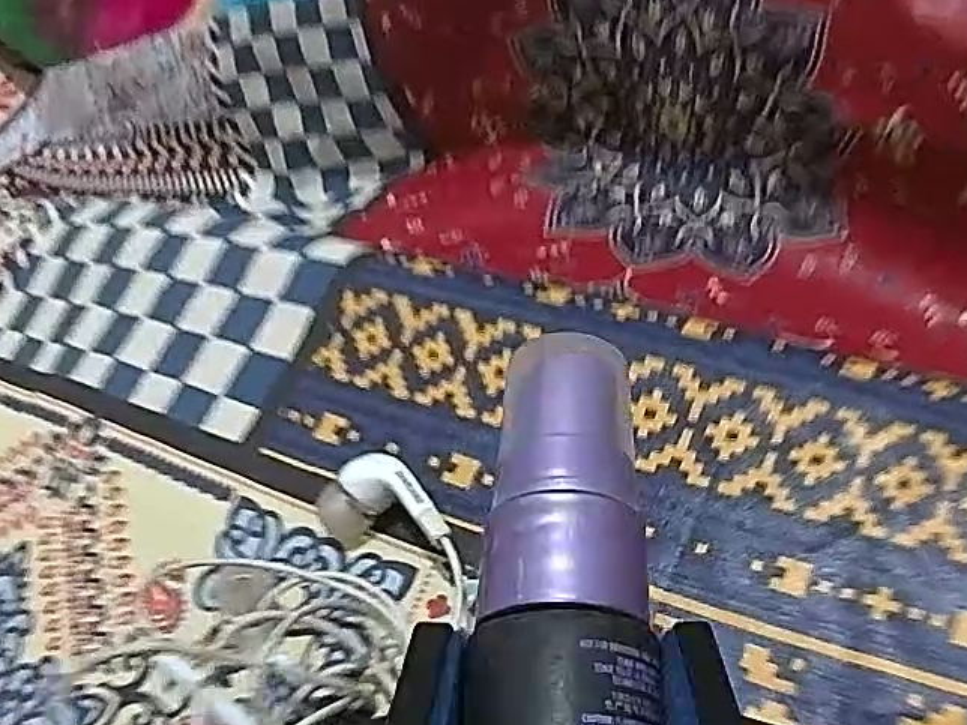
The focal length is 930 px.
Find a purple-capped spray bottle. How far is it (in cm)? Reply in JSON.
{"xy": [562, 724], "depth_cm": 10.1}
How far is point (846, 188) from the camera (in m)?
0.244
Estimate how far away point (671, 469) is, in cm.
18.3
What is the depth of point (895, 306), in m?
0.237
